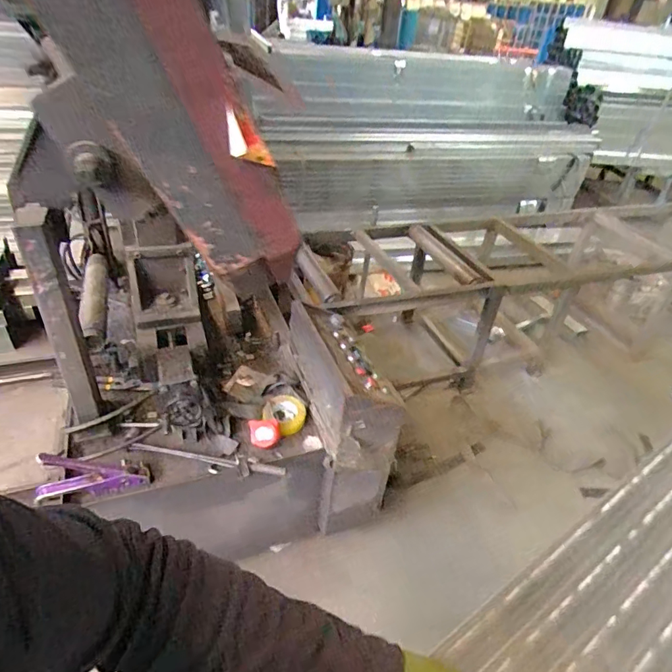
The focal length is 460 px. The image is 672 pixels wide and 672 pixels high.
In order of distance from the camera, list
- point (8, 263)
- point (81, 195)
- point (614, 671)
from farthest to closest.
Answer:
point (8, 263)
point (81, 195)
point (614, 671)

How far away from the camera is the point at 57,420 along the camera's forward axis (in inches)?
74.83

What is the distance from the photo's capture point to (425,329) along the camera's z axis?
2.429 metres

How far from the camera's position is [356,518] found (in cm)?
157.2

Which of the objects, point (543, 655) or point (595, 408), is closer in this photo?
point (543, 655)

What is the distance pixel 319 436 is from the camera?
4.529ft

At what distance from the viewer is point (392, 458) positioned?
1436 mm

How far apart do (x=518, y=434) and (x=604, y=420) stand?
59.7 cm

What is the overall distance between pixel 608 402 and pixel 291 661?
256.7cm

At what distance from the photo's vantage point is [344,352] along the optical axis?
1420 mm

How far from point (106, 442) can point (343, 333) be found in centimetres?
79.3

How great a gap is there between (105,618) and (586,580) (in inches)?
19.97

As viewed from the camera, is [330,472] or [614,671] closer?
[614,671]

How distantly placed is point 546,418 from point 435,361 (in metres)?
0.601

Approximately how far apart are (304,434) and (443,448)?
895mm

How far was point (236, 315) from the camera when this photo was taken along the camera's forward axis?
1.770 m

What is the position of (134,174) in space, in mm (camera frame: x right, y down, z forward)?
(-245, -196, 563)

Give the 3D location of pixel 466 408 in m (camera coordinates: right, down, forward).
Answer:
(0.624, 0.348, 2.216)

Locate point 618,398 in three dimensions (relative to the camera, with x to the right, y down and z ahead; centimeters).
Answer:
(149.7, 32.9, 245.6)

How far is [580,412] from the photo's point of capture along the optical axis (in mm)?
2360

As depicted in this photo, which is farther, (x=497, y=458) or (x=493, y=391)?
(x=493, y=391)

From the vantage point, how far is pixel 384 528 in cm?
184.1

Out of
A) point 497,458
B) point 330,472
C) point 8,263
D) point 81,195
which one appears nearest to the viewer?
point 330,472
